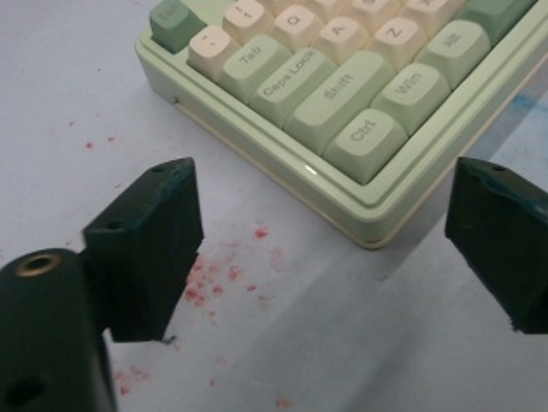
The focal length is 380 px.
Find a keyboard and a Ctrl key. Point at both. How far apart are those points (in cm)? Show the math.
Keyboard: pixel (352, 90), depth ≈ 12.5 cm
Ctrl key: pixel (373, 138), depth ≈ 11.5 cm
Offset across the image ≈ 1.9 cm
Depth offset = 12.5 − 11.5 = 1.0 cm
Distance = √(offset across the image² + depth offset²) = √(1.9² + 1.0²) = 2.1 cm
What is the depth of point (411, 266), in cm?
12.4
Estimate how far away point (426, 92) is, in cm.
11.9
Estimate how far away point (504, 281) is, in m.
0.086
